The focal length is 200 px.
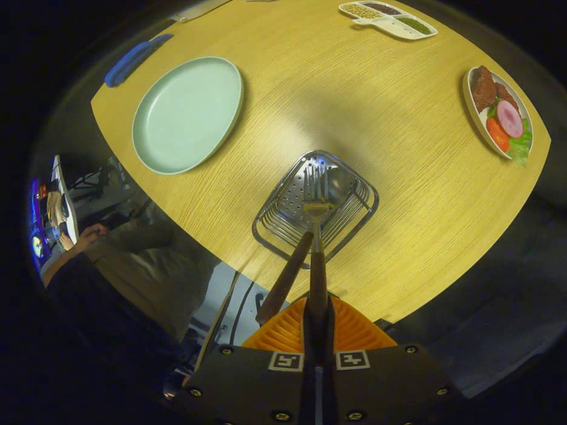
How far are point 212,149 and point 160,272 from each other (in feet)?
1.291

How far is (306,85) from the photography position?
204 millimetres

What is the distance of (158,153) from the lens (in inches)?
10.56

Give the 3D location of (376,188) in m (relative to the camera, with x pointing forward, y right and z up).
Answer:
(0.235, 0.119, 0.037)

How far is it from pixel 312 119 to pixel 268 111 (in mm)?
58

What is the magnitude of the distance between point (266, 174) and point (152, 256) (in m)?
0.432

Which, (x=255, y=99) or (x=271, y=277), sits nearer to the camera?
(x=255, y=99)

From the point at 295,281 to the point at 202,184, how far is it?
0.236 meters

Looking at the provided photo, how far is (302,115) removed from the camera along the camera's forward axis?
0.222 metres

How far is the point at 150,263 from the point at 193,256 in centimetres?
14.8

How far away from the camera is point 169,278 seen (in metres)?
0.434

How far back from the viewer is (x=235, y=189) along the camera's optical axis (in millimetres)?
276

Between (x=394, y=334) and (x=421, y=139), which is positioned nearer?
(x=421, y=139)

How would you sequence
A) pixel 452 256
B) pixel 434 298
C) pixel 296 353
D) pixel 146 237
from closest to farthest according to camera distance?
1. pixel 296 353
2. pixel 452 256
3. pixel 434 298
4. pixel 146 237

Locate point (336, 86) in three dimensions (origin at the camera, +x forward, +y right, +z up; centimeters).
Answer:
(19.7, 5.8, 18.5)

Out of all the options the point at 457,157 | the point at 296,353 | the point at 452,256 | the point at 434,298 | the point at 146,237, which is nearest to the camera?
the point at 296,353

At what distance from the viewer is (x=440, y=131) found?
184 mm

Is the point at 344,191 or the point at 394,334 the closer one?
the point at 344,191

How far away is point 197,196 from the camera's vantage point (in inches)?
11.61

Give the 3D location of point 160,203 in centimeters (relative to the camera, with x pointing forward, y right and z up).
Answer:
(31.6, -23.0, 2.3)

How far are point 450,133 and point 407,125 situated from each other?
71 mm

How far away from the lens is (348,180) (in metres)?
0.227

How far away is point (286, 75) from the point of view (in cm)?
20.3
